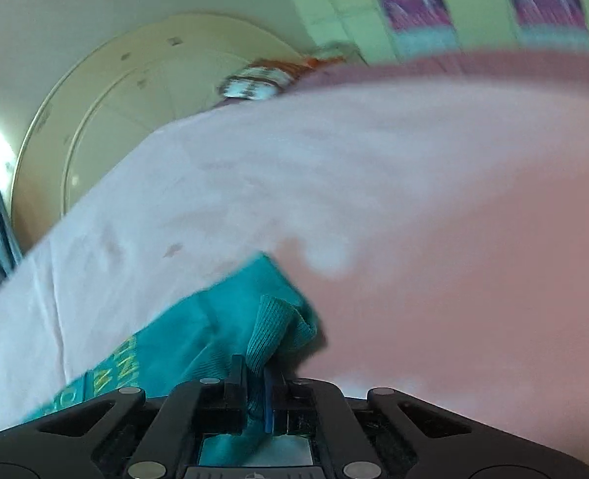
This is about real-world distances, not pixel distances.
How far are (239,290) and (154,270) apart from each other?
10.6 cm

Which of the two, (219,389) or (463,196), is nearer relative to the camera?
(219,389)

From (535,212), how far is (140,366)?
0.870ft

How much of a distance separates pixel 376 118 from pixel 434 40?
5.684 ft

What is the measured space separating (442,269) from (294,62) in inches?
80.76

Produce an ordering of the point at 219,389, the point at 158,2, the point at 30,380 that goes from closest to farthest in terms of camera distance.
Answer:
the point at 219,389 → the point at 30,380 → the point at 158,2

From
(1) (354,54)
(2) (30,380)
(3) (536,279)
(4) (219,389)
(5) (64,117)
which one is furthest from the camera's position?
(1) (354,54)

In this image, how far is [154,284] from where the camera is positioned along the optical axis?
10.69 inches

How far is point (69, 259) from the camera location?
41.2cm

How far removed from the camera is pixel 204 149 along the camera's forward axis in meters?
0.435

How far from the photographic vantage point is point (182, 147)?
0.478 metres

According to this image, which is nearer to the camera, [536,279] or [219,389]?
[219,389]

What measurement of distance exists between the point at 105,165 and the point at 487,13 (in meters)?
1.966

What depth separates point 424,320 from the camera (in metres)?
0.172

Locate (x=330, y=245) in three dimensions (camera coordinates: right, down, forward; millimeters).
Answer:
(23, 4, 236)

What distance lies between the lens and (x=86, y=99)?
4.380 feet

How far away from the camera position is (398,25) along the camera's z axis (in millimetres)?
1707

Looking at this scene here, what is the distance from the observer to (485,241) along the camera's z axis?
0.630 feet

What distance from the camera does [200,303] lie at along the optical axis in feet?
0.738

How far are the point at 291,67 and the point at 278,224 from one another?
1.763 m

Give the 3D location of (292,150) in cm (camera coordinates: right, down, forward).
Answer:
(-0.1, -8.5, 34.4)

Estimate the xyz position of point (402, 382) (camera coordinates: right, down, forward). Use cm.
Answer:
(5.0, 6.3, 15.3)

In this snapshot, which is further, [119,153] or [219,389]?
[119,153]
